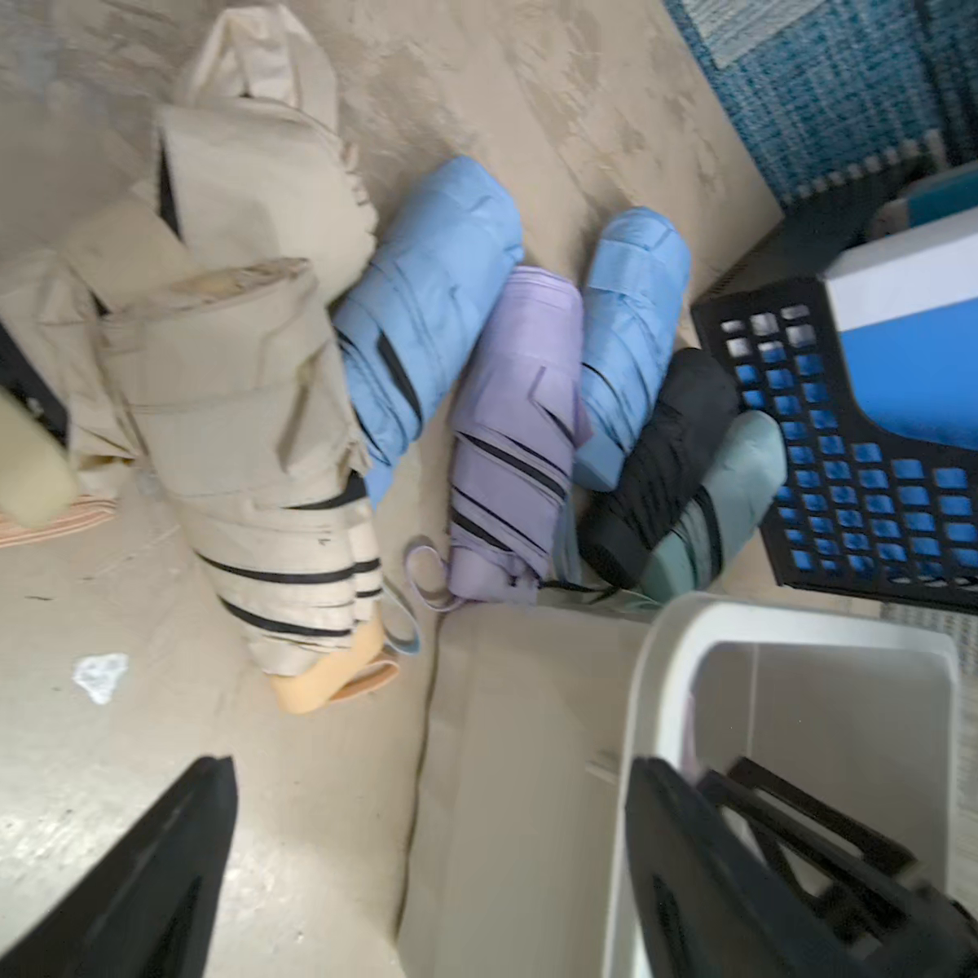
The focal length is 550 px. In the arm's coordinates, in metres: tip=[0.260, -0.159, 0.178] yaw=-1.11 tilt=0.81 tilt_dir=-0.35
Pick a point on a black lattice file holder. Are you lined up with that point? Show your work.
Black lattice file holder: at (898, 517)
Going straight down, the gripper lands at: (199, 630)
Gap right in the image ≈ 0.438 m
Gap up in the image ≈ 0.037 m
Image right, in the arm's axes = (cos(yaw), sin(yaw)) = (cos(-1.11), sin(-1.11)) = (0.445, -0.896)
Image up, in the arm's axes = (-sin(yaw), cos(yaw)) = (0.896, 0.445)
Move = gap right · image right + gap up · image up = 0.438 · (0.445, -0.896) + 0.037 · (0.896, 0.445) = (0.228, -0.376) m
Goal = tip + move = (0.260, -0.159) + (0.228, -0.376) = (0.488, -0.535) m
Distance to move = √(0.228² + (-0.376)²) = 0.440 m
Lined up (within 0.02 m)? 0.440 ≥ 0.02, so no
